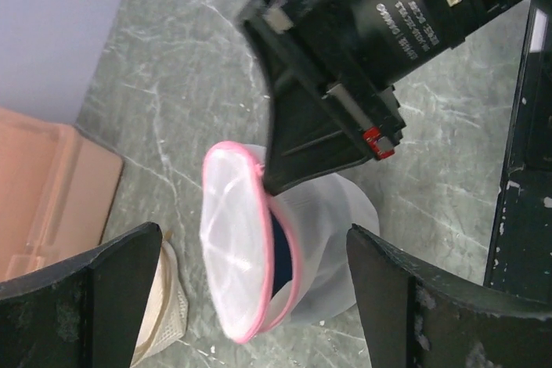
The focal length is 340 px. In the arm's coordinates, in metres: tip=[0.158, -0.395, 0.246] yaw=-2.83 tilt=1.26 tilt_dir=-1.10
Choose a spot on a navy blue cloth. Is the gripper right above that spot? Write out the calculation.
Navy blue cloth: pixel (282, 248)
Going straight down, the gripper lands at: (338, 264)
Offset right in the picture ≈ -0.025 m
Offset up in the picture ≈ 0.006 m
Picture right, in the arm's axes = (cos(yaw), sin(yaw)) = (cos(-2.83), sin(-2.83)) = (-0.952, -0.307)
Picture up, in the arm's axes = (-sin(yaw), cos(yaw)) = (0.307, -0.952)
Move = offset right × picture right + offset up × picture up = -0.025 × (-0.952, -0.307) + 0.006 × (0.307, -0.952) = (0.026, 0.002) m
Target = tip + move = (0.158, -0.395) + (0.026, 0.002) = (0.184, -0.393) m
Distance to move = √(0.026² + 0.002²) = 0.026 m
Lined up (within 0.02 m)? 0.026 ≥ 0.02, so no
